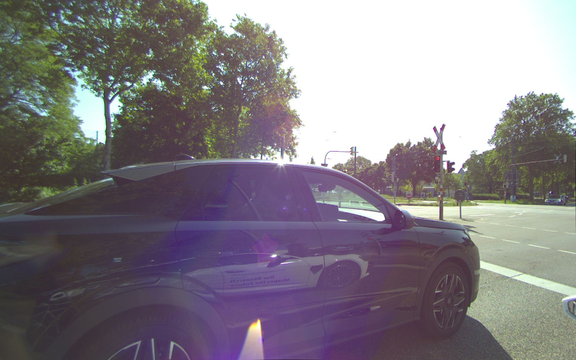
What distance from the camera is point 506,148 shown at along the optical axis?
55.4 meters

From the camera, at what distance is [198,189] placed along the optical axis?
1875mm

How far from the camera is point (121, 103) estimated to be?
1749 cm

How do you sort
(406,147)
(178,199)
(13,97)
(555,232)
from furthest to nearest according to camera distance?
(406,147) > (13,97) > (555,232) > (178,199)

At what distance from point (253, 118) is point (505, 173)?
1770 inches

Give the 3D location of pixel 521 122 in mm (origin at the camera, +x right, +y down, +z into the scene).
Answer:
(39438, -9829, 50294)

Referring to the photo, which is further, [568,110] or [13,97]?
[568,110]

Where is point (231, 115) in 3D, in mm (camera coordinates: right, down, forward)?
(-3908, -4268, 19545)

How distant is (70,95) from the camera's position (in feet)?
63.8

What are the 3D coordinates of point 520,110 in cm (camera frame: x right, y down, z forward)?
(3883, -1158, 4989)

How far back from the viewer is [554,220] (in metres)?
13.5

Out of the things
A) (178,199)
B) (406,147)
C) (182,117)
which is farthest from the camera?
(406,147)

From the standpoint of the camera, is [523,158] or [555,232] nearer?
[555,232]

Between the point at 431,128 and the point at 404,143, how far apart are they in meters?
52.7

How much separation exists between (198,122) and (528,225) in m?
22.5

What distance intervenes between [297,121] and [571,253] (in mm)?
21711

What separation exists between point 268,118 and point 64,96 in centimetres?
1342

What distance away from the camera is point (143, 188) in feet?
5.73

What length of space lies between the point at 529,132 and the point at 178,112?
52.6m

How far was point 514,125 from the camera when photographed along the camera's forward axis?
50.1m

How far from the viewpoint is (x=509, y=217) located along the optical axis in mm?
14823

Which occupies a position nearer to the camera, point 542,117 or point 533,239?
point 533,239

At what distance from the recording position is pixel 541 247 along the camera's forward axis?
741cm
